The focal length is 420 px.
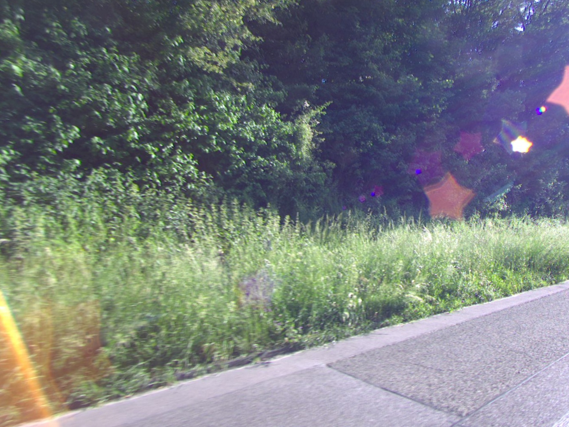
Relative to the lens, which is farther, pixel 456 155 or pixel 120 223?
pixel 456 155

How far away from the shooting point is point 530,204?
19.2m

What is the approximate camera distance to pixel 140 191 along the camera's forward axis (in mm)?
9008

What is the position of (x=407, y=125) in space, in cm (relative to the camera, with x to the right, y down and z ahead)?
(435, -299, 1471)

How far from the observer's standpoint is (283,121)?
10359mm

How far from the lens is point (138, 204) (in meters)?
7.67

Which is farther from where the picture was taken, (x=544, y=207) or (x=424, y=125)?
(x=544, y=207)

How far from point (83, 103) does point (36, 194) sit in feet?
5.79

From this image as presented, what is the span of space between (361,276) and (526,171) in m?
16.0

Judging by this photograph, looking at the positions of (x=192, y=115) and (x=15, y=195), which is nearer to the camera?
(x=15, y=195)

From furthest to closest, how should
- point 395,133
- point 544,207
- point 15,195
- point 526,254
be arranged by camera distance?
point 544,207 > point 395,133 > point 526,254 > point 15,195

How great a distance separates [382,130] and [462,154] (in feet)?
19.4

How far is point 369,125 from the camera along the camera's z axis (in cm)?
1263

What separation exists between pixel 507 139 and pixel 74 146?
17.6 m

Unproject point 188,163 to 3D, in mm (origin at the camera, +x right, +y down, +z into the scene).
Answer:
(-2157, -1090, 9789)

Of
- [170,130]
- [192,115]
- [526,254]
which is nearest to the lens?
[170,130]

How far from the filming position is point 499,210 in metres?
16.4

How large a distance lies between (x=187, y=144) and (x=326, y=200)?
4.15 m

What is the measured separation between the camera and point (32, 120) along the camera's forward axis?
712 centimetres

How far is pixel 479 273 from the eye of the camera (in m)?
8.14

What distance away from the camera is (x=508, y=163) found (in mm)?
19295

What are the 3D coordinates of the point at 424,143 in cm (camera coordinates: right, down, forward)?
(499, -239, 1473)

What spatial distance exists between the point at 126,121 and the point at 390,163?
8.96 meters
